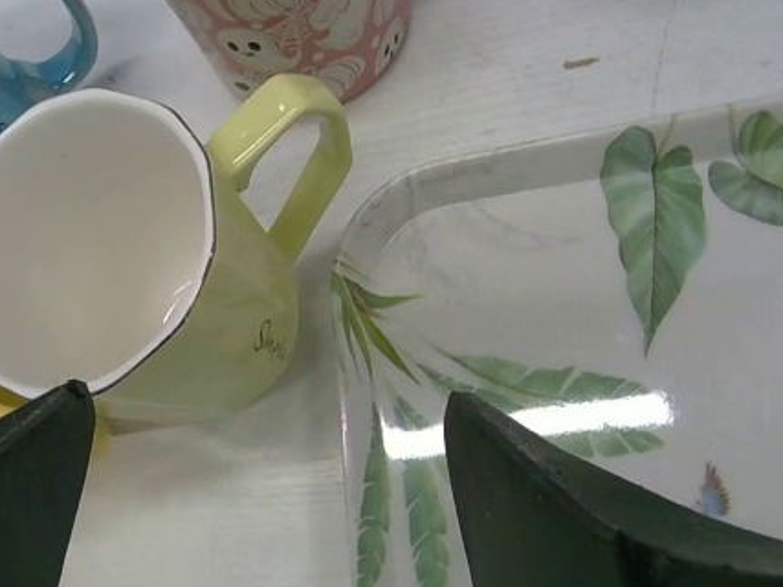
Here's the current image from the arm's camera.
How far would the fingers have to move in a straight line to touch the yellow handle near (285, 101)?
The straight-line distance between the gripper tips and the yellow handle near (285, 101) is 87 mm.

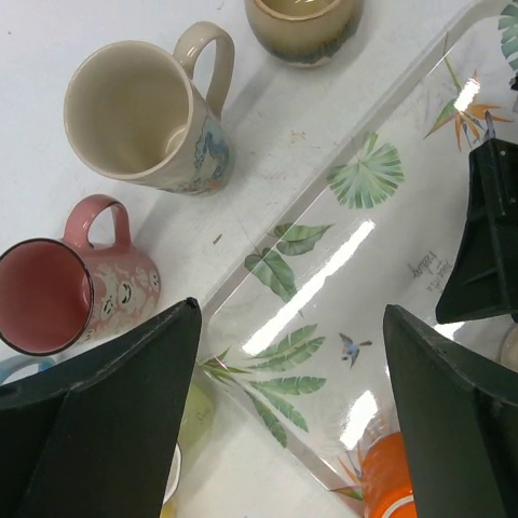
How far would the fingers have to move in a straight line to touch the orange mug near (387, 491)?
The straight-line distance between the gripper tips and the orange mug near (387, 491) is 235 mm.

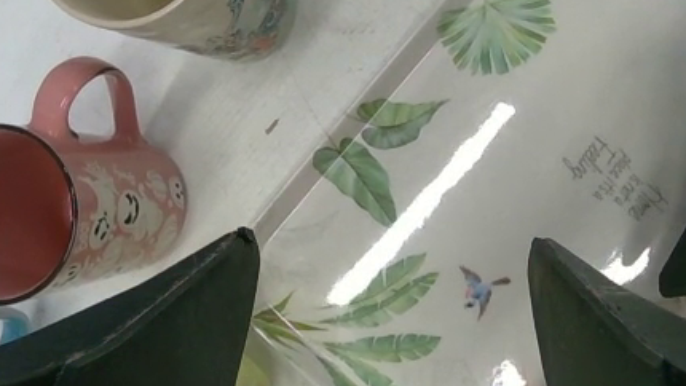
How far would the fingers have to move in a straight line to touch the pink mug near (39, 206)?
The straight-line distance between the gripper tips and the pink mug near (39, 206) is 315 mm.

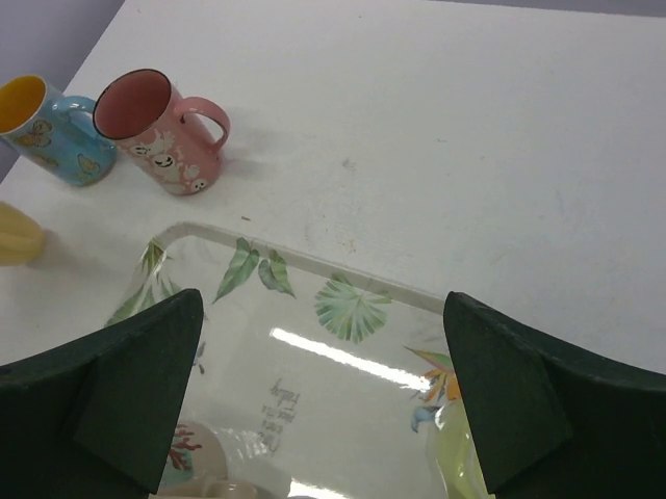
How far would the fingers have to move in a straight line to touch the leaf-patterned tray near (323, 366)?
The straight-line distance between the gripper tips and the leaf-patterned tray near (323, 366) is 240 mm.

